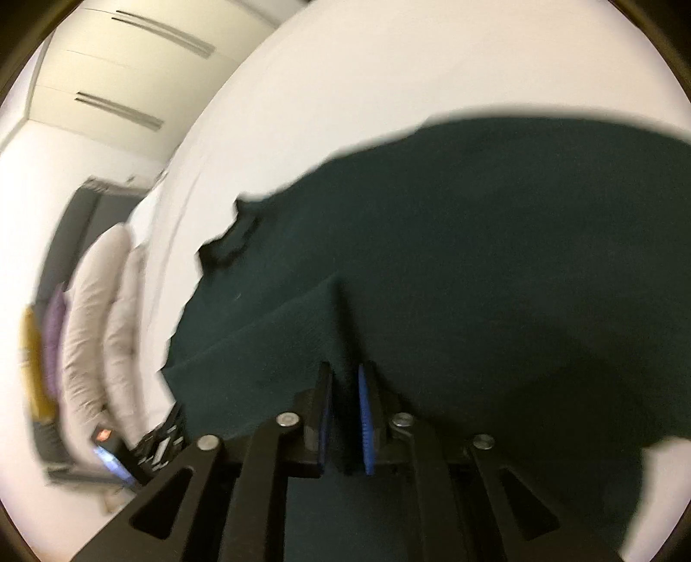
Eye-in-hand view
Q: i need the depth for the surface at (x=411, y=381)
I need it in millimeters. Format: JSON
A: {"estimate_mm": 112}
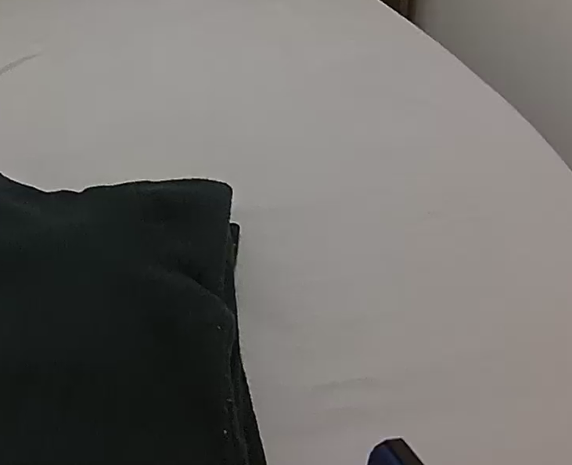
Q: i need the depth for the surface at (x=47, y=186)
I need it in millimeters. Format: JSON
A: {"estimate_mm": 422}
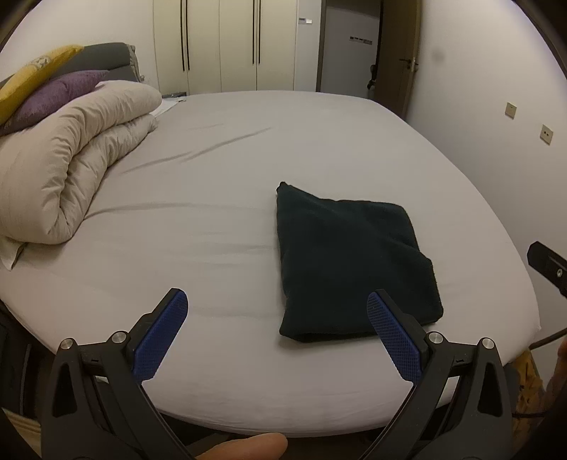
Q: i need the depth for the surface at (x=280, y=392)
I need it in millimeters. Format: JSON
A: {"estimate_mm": 212}
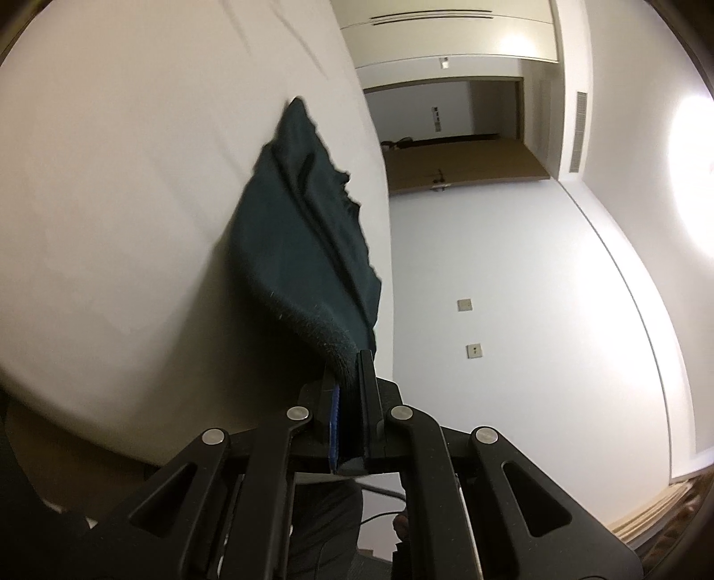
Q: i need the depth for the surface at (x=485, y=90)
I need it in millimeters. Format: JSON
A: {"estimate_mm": 2749}
